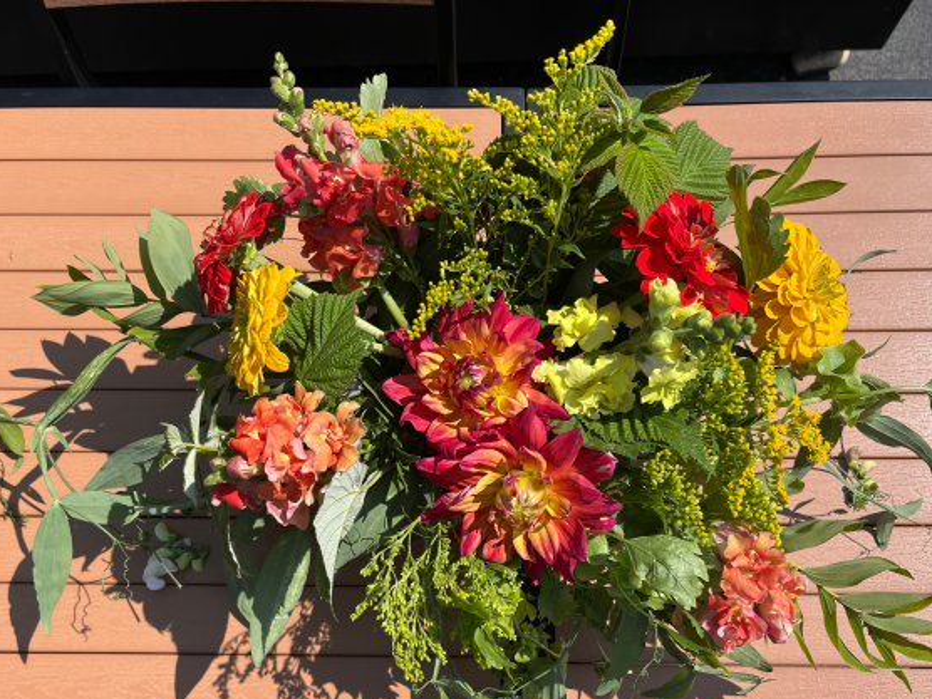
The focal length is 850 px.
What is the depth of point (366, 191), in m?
0.504
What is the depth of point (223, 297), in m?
0.503
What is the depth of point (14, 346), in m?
0.774
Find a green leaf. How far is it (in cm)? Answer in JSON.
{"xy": [279, 589], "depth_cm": 59.3}
